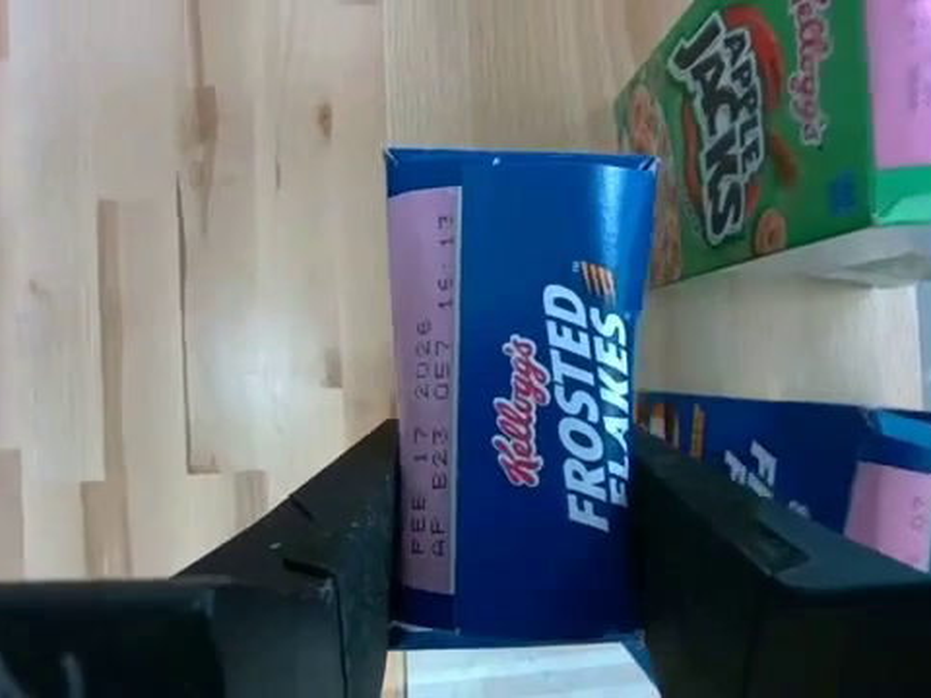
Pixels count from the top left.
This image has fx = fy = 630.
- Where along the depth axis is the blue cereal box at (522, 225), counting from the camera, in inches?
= 3.4
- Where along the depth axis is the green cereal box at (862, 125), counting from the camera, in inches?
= 4.3
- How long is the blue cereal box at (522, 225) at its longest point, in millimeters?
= 66
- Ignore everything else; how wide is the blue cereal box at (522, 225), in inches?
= 1.3
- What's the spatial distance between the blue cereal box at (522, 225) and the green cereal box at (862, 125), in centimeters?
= 6.9
